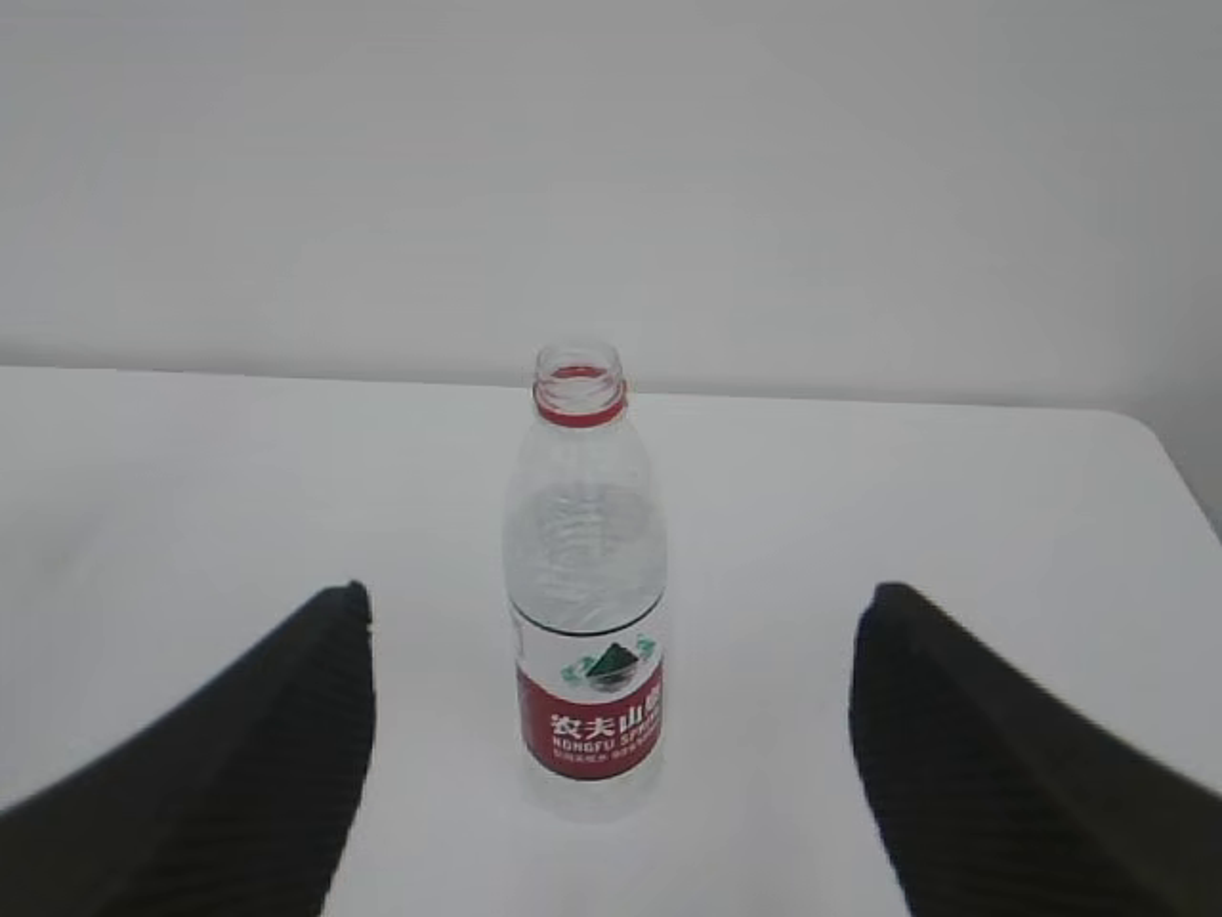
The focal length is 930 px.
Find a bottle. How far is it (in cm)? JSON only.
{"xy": [583, 514], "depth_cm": 33.9}
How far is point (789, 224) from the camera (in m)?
0.602
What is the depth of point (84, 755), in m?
0.465
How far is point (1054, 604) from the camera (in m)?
0.525
